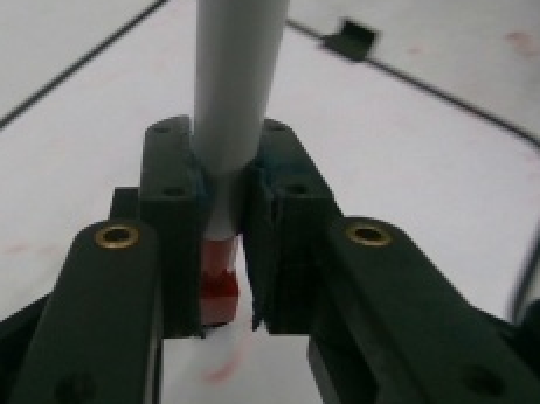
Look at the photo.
- more distant: the spot at pixel [342, 199] or the spot at pixel [358, 276]: The spot at pixel [342, 199].
- the grey marker at pixel [241, 54] z distance from camera: 7.7 cm.
- camera range to the spot at pixel [503, 232]: 16.7 cm.
- the spot at pixel [167, 300] distance from viewpoint: 8.3 cm.
- camera range to the spot at pixel [291, 365]: 13.1 cm.
- viewer distance to the spot at pixel [515, 113]: 20.2 cm.
- est. distance the spot at pixel [342, 199] to the grey marker at pixel [241, 54]: 9.3 cm.
